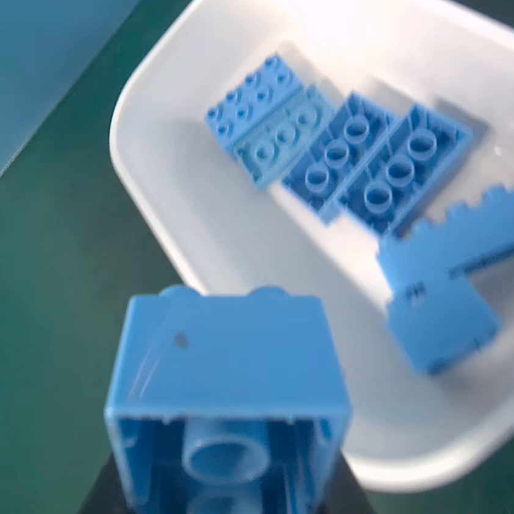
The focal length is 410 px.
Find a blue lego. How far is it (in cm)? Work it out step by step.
Pixel: (423, 151)
Edge pixels: (377, 144), (435, 193)
Apparent size = √((435 − 377)² + (193 − 144)²) = 76 px
Physical size ≈ 3.6 cm
Depth = focal length × physical size / apparent size = 410 × 3.6 / 76 = 19.4 cm
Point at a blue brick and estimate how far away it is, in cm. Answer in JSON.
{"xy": [346, 141], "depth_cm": 23.0}
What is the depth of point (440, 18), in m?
0.184
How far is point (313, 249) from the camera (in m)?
0.235
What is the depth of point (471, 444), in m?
0.128
